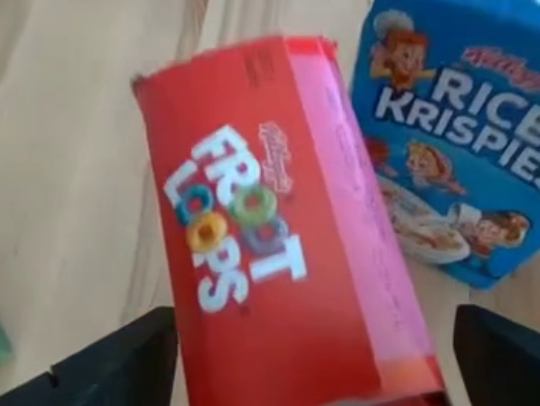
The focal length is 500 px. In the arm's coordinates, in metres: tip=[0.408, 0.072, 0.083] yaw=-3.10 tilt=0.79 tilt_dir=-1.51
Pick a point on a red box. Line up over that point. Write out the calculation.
Red box: at (315, 383)
Where the gripper would land: (323, 326)
Error right in the picture ≈ -0.004 m
Error up in the picture ≈ -0.018 m
Picture right, in the arm's axes = (cos(yaw), sin(yaw)) = (cos(-3.10), sin(-3.10)) = (-0.999, -0.042)
Picture up, in the arm's axes = (-sin(yaw), cos(yaw)) = (0.042, -0.999)
Move = error right × picture right + error up × picture up = -0.004 × (-0.999, -0.042) + (-0.018) × (0.042, -0.999) = (0.003, 0.018) m
Target = tip + move = (0.408, 0.072) + (0.003, 0.018) = (0.411, 0.090) m
Distance to move = √(0.003² + 0.018²) = 0.018 m
Lined up before moving (within 0.02 m)? 0.018 < 0.02, so yes
